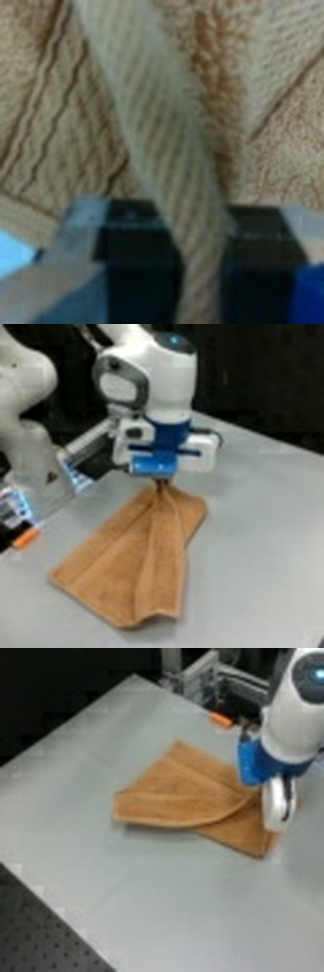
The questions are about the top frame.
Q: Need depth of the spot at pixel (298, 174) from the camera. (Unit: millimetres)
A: Approximately 155 millimetres
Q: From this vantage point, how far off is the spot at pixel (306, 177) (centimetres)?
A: Approximately 15.7 centimetres
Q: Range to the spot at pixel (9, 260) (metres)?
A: Approximately 0.155 metres
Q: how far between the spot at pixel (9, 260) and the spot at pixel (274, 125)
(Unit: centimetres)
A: Approximately 10.8 centimetres
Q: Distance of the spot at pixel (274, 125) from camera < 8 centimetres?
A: Nope
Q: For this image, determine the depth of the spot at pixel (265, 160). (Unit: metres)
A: Approximately 0.121 metres
